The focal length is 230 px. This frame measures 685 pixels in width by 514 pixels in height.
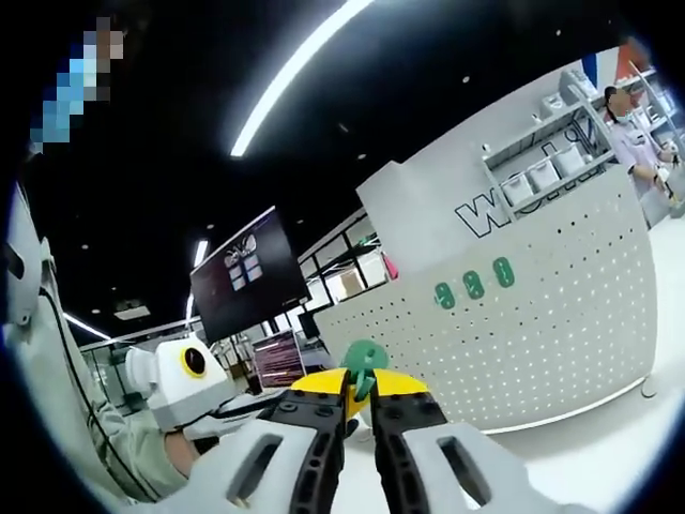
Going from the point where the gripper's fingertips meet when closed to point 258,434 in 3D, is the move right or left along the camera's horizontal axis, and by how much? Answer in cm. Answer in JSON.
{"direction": "left", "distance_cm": 4.0}

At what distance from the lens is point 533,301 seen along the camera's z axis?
24.7 centimetres

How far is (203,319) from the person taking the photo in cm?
81.7

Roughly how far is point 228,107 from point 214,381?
1.970 metres

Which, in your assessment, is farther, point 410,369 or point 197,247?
point 197,247

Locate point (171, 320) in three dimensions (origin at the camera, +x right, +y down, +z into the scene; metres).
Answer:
(-4.553, 1.413, 4.070)

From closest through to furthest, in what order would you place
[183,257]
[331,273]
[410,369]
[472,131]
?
[410,369] → [472,131] → [183,257] → [331,273]

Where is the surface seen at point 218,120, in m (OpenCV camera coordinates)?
(-1.133, -1.178, 1.330)

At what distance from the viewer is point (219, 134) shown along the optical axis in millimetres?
1470

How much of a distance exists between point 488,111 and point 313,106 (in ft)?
7.004

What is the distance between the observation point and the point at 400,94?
1.817 metres

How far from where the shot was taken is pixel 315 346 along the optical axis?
8.971 ft

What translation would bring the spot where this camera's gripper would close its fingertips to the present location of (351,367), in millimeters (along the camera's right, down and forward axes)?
(-14, 2, -13)

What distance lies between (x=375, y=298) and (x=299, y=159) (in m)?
2.353

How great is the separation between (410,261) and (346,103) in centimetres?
204.0

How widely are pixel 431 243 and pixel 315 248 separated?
2876mm

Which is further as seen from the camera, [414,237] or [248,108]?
[414,237]

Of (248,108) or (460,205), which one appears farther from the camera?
(460,205)

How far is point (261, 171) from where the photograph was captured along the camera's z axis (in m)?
2.220

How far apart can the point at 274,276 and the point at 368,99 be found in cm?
200.6

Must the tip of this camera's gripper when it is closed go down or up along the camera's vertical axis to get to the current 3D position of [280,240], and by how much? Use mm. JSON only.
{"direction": "up", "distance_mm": 131}

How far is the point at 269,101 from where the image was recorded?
3.910 feet

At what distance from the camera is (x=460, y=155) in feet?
7.808

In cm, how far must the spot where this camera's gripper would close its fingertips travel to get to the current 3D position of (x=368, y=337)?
34.0

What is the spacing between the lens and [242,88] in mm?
1166

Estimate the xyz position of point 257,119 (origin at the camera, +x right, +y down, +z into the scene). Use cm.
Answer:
(-72.5, -105.5, 129.7)

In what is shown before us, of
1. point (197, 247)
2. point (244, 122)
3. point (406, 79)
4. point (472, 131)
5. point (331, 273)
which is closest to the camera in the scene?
point (244, 122)
